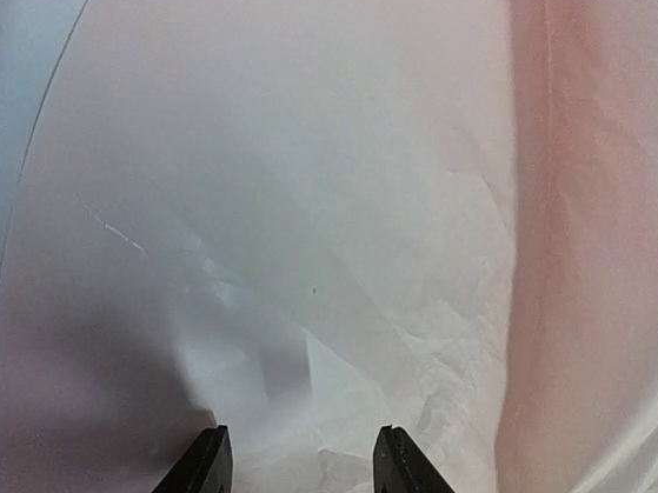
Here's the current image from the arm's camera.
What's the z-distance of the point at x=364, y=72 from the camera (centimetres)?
11.2 cm.

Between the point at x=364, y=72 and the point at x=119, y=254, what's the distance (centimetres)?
8.5 cm.

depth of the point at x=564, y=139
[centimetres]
18.5 cm.

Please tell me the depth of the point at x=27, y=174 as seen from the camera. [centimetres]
5.8 cm.

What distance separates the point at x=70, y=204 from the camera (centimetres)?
6.5 cm.

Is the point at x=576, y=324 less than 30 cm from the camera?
Yes.

